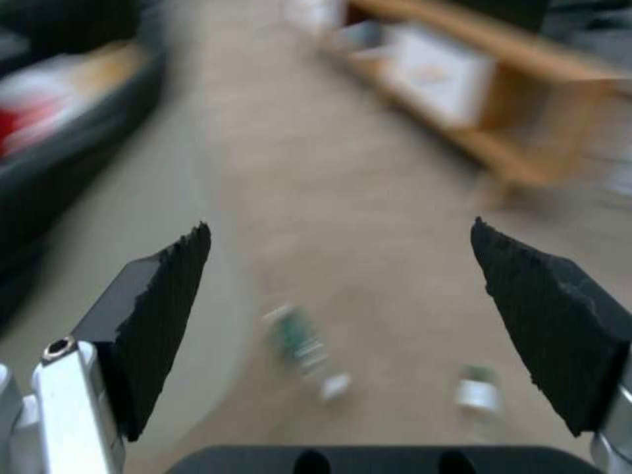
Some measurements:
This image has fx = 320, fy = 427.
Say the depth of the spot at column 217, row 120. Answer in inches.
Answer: 48.4
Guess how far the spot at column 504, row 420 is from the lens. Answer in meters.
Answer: 0.609
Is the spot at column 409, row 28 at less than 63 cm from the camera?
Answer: No
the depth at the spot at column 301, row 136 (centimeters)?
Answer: 124.1
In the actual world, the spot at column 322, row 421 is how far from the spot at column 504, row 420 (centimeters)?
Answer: 35.0
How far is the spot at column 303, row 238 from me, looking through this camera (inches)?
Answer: 34.0
